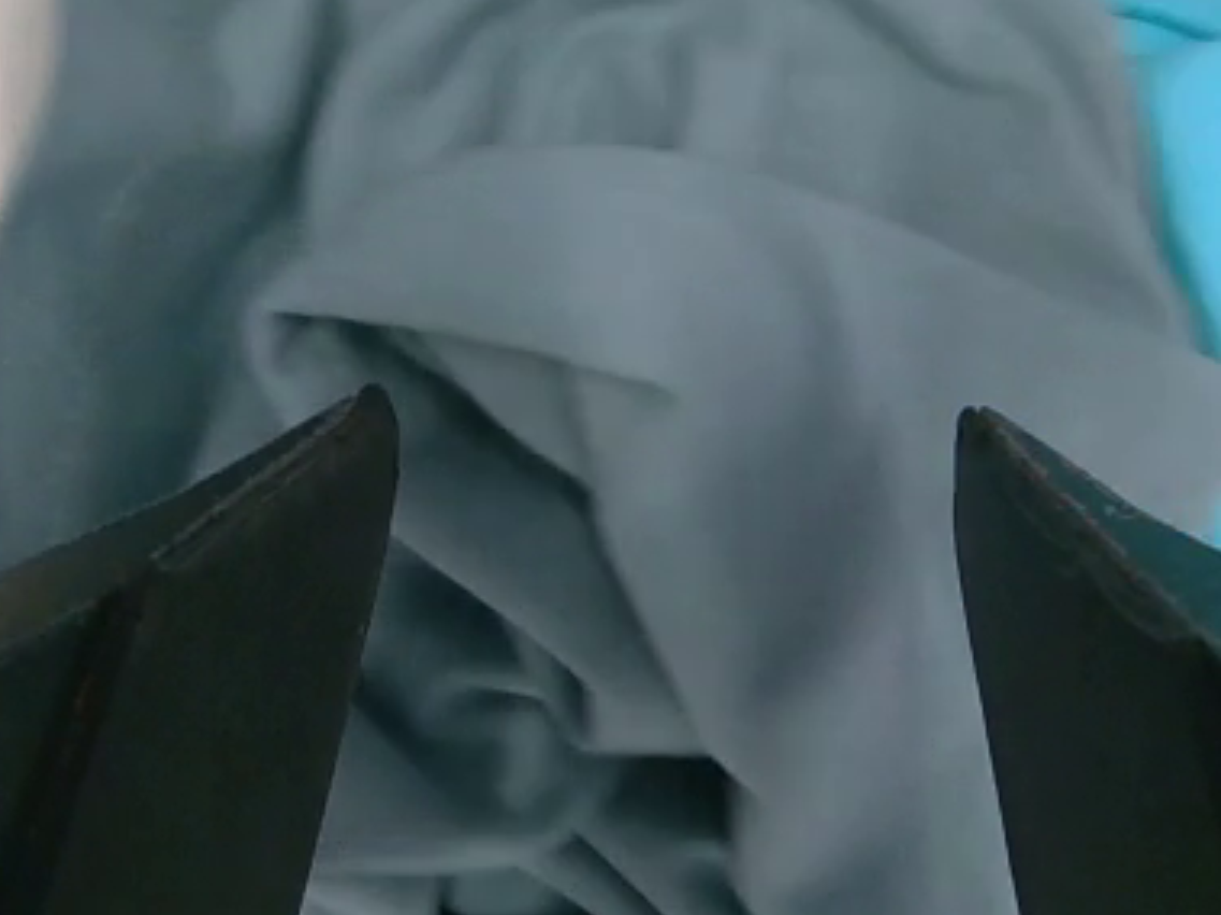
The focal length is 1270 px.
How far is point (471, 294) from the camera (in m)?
0.162
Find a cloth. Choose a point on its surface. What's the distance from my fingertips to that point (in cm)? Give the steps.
Where the fingertips would meet: at (670, 432), depth: about 14.9 cm
Cloth: at (578, 56), depth: about 18.7 cm
Forward = object depth - fingertip depth = 18.7 - 14.9 = 3.8 cm
Right of the fingertips: about -1.5 cm
Down from the fingertips: about -5.1 cm
Total distance = sqrt(forward^2 + right^2 + down^2) = sqrt(3.8^2 + (-1.5)^2 + (-5.1)^2) = 6.5 cm
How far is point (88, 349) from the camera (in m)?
0.169
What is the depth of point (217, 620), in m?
0.098
